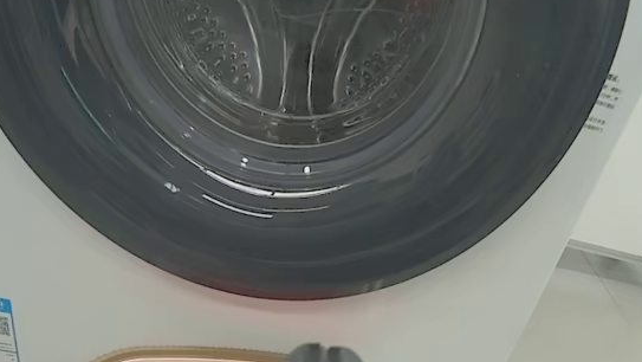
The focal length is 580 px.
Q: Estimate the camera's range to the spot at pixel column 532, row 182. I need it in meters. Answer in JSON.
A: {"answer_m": 0.408}
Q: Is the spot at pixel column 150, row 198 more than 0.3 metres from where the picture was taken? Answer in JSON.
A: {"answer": true}
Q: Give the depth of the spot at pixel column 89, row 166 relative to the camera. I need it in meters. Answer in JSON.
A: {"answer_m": 0.417}
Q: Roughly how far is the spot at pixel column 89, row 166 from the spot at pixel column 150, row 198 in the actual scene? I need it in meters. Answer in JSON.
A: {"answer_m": 0.047}
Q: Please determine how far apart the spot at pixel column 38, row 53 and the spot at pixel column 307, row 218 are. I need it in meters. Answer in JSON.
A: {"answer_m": 0.212}
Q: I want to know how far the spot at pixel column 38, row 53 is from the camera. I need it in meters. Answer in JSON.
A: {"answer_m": 0.388}
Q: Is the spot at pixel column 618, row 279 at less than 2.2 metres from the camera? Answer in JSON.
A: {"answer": true}
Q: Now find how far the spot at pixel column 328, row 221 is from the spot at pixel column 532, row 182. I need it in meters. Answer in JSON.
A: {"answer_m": 0.151}
